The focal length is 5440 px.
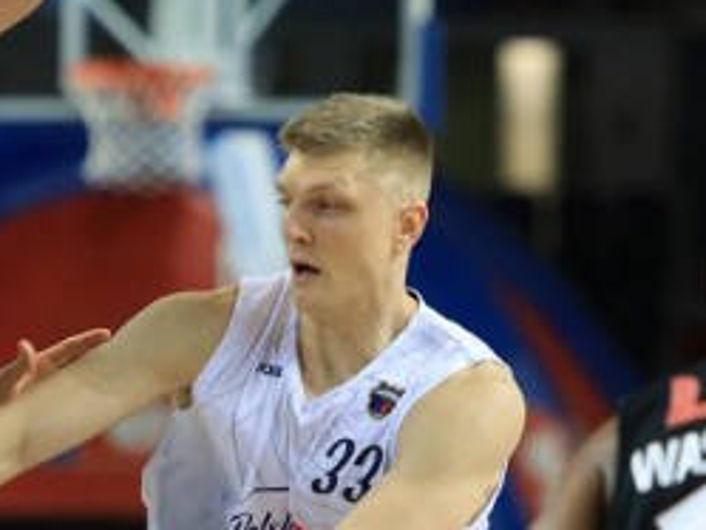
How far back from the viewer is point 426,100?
28327 mm

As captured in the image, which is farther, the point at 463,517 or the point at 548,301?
the point at 548,301

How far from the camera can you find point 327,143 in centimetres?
1031

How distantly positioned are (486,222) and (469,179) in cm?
1861

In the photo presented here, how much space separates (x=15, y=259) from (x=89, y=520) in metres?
9.76

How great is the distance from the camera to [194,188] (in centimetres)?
2810

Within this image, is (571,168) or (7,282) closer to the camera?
(7,282)

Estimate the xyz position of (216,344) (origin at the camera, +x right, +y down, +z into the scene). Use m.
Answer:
(-0.26, 0.15, 10.54)

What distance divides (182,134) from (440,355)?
58.0 feet

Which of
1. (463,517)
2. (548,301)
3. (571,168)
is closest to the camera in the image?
(463,517)

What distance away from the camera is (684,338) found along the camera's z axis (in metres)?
41.9

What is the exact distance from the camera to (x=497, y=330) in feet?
89.7

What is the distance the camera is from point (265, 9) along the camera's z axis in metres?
29.9

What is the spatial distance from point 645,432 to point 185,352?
3.36 meters

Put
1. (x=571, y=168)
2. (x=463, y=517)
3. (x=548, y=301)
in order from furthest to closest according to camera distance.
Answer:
(x=571, y=168), (x=548, y=301), (x=463, y=517)

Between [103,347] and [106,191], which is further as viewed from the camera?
[106,191]

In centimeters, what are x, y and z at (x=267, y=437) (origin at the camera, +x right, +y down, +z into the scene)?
(-16, 33, 1030)

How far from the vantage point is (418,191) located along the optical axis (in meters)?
10.5

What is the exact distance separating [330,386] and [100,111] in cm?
1728

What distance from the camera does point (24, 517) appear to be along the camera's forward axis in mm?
37798

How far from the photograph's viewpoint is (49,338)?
28.3 metres

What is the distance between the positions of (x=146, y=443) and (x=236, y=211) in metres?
1.58

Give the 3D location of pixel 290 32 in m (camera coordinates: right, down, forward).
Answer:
(-0.39, -1.44, 33.63)
